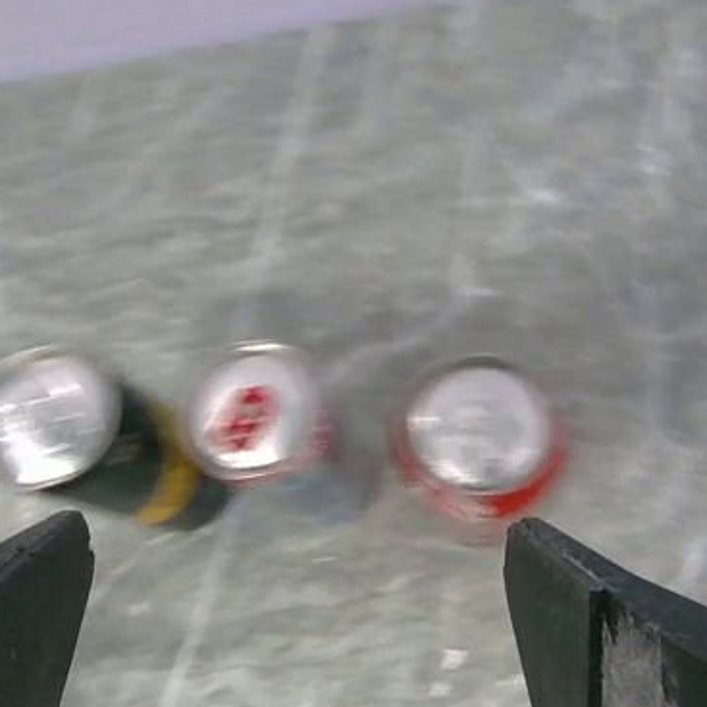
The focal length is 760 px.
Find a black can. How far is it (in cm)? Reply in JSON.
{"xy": [70, 428], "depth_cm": 27.2}
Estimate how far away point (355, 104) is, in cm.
45.6
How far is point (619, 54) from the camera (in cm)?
43.1
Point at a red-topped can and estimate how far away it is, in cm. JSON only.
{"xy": [476, 432], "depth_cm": 27.5}
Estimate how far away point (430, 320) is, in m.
0.411
